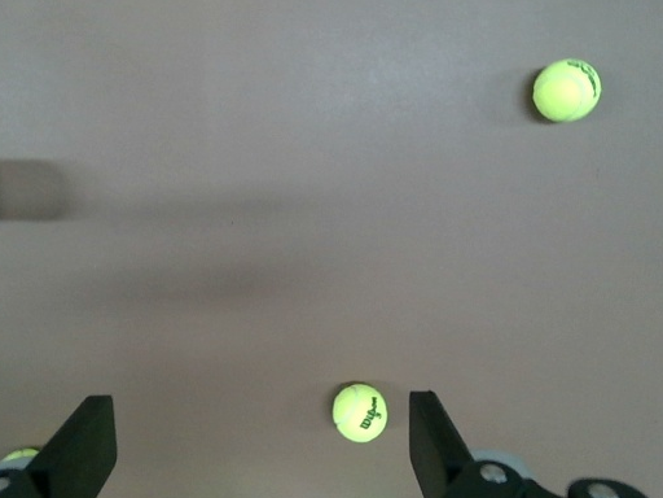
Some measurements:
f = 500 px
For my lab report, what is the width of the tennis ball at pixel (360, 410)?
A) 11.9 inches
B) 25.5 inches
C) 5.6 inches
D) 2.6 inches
D
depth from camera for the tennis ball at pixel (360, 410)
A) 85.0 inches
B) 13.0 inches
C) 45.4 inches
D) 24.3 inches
D
